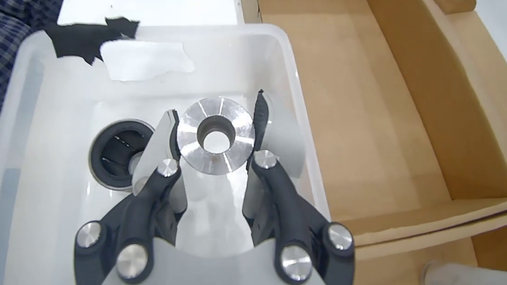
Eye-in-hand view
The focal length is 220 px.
Which lies at a shorter distance from the camera: the black bearing at (x=115, y=153) or the holed metal disc at (x=237, y=121)? Use a full sentence. Answer: The black bearing at (x=115, y=153) and the holed metal disc at (x=237, y=121) differ in depth, and the closer of them is the holed metal disc.
width of the holed metal disc at (x=237, y=121) in centimetres? Round it. Use a full sentence. Answer: The real width of the holed metal disc at (x=237, y=121) is roughly 4 cm.
